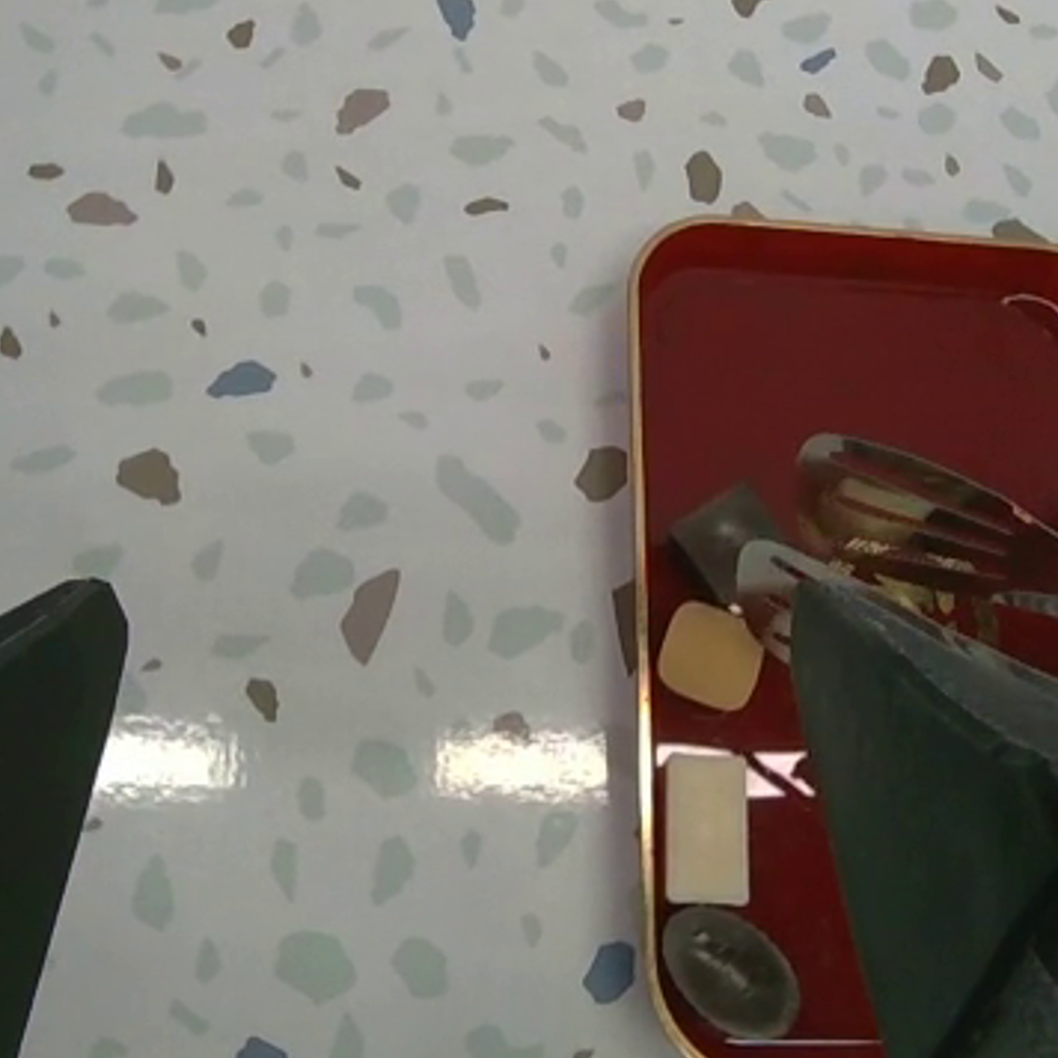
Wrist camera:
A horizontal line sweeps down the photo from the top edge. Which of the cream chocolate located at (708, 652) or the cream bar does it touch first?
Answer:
the cream chocolate
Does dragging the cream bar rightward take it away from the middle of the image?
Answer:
yes
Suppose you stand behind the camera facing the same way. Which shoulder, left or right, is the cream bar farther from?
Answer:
left
